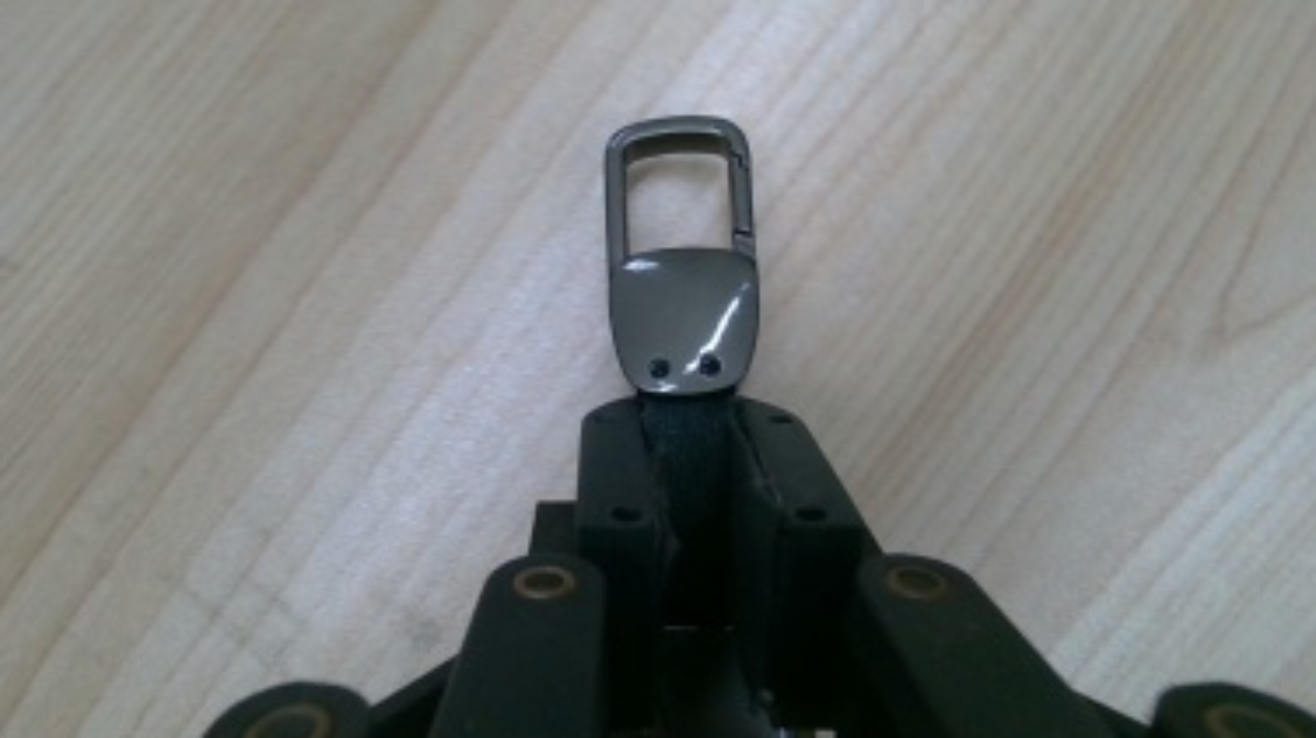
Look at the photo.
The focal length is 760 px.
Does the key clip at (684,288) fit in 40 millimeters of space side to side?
Yes.

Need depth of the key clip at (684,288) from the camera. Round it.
9 centimeters.

